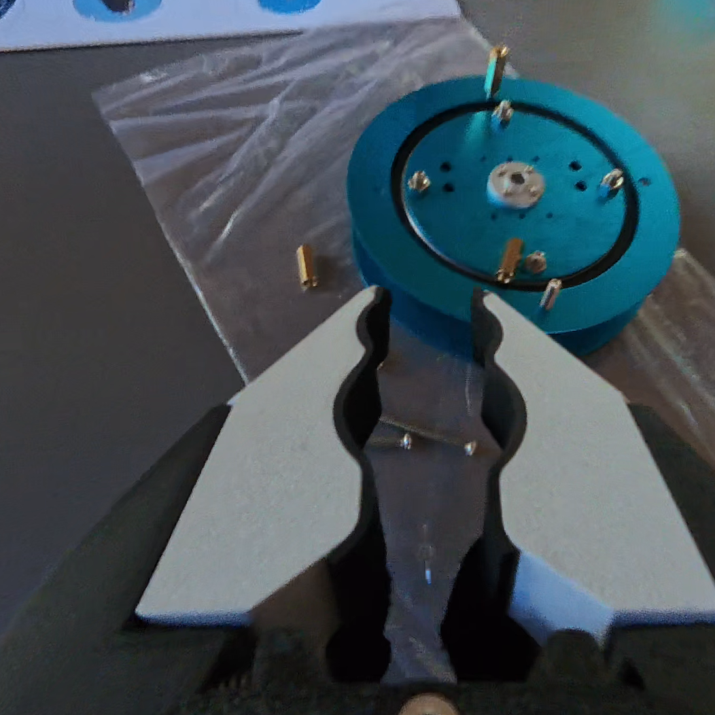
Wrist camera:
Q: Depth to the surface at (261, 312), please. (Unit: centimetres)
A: Somewhere near 20.1 cm.
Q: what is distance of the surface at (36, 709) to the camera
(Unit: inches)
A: The camera is 2.4 in from the surface at (36, 709).
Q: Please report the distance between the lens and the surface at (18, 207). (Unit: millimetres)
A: Estimated at 227 mm.
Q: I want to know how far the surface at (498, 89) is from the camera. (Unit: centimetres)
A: About 20.8 cm.
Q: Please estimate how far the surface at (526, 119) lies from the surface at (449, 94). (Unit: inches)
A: It comes to 1.3 in.
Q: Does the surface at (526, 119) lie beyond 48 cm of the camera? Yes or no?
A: no
